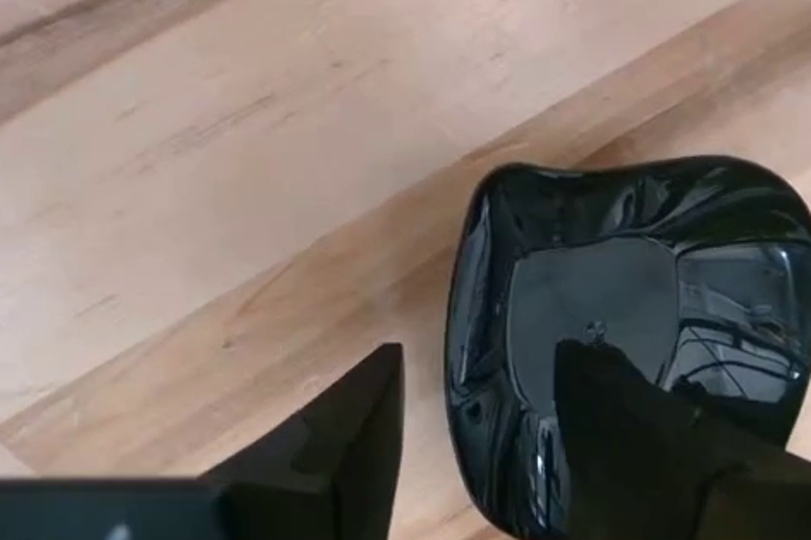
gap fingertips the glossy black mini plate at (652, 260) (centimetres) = 3.8
